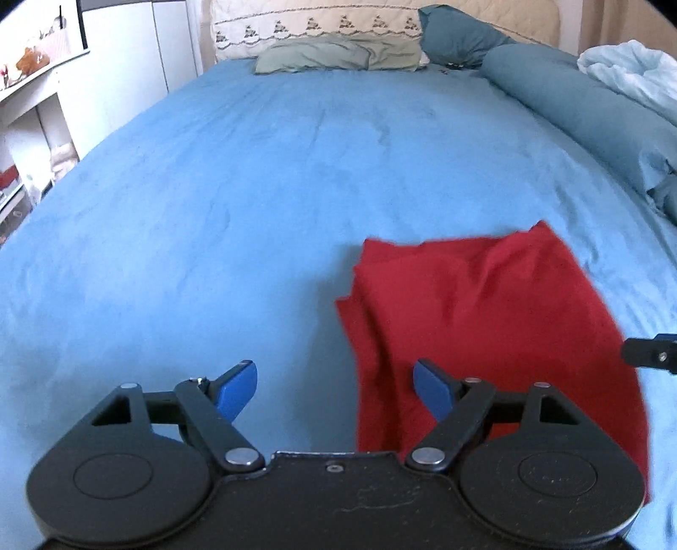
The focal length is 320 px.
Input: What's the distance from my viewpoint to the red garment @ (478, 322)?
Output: ~201 mm.
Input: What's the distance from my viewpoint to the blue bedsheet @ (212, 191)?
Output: ~362 mm.
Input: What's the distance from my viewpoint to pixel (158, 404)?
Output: ~84 mm.
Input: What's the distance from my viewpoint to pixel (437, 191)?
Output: ~349 mm.
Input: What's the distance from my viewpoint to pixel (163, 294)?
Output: ~251 mm.
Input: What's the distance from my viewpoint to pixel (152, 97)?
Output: ~978 mm.
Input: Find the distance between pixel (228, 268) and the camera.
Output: ~269 mm.
